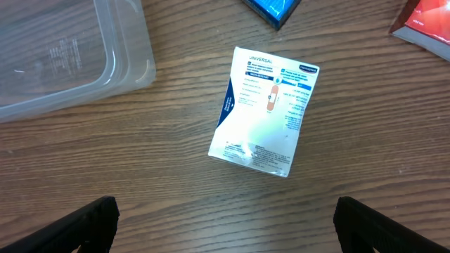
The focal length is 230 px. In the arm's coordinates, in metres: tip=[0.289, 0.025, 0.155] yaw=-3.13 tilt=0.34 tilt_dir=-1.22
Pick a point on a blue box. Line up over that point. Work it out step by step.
Blue box: pixel (274, 15)
Where the gripper would land: (238, 147)
Gap right in the picture: about 0.031 m
Gap up in the picture: about 0.125 m
Picture right, in the arm's axes = (cos(yaw), sin(yaw)) = (cos(-3.13), sin(-3.13)) = (-1.000, -0.012)
Picture up, in the arm's axes = (-sin(yaw), cos(yaw)) = (0.012, -1.000)
Move = gap right * picture right + gap up * picture up = 0.031 * (-1.000, -0.012) + 0.125 * (0.012, -1.000) = (-0.029, -0.125) m
New position = tip + move = (0.289, 0.025) + (-0.029, -0.125) = (0.260, -0.100) m
Length of the move = sqrt((-0.029)^2 + (-0.125)^2) = 0.128 m
Already lined up (within 0.02 m)? 0.128 >= 0.02, so no
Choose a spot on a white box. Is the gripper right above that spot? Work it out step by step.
White box: pixel (272, 80)
Where the gripper would land: (238, 147)
Gap right in the picture: about 0.030 m
Gap up in the picture: about 0.064 m
Picture right, in the arm's axes = (cos(yaw), sin(yaw)) = (cos(-3.13), sin(-3.13)) = (-1.000, -0.012)
Picture up, in the arm's axes = (-sin(yaw), cos(yaw)) = (0.012, -1.000)
Move = gap right * picture right + gap up * picture up = 0.030 * (-1.000, -0.012) + 0.064 * (0.012, -1.000) = (-0.029, -0.064) m
New position = tip + move = (0.289, 0.025) + (-0.029, -0.064) = (0.260, -0.039) m
Length of the move = sqrt((-0.029)^2 + (-0.064)^2) = 0.070 m
Lined up (within 0.02 m)? 0.070 >= 0.02, so no
